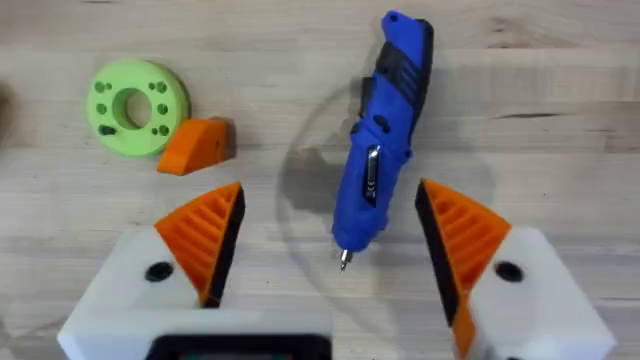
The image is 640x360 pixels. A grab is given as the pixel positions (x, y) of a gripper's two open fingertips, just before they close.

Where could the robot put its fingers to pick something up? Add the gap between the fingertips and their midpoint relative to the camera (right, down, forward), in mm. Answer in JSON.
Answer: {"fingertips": [[170, 182], [212, 112]], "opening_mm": 68, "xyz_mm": [-107, -21, 295]}

